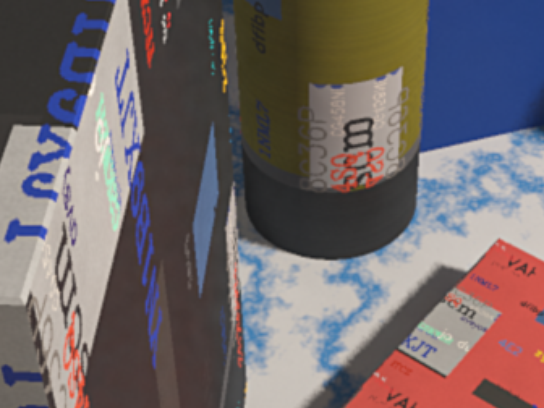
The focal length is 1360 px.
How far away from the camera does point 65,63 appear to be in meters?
0.236

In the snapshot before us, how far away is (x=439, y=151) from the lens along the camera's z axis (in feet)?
2.039

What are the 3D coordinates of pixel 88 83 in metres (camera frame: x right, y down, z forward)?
(-0.031, -0.020, 0.233)

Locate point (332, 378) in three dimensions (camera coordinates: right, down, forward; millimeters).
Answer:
(24, 67, 531)

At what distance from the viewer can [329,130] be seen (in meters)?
0.524

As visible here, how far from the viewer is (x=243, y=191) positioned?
606 mm

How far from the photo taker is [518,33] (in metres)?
0.587

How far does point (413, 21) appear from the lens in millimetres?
505

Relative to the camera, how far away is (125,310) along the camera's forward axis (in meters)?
0.273

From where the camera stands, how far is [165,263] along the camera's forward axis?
320mm

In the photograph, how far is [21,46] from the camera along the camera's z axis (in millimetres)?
240
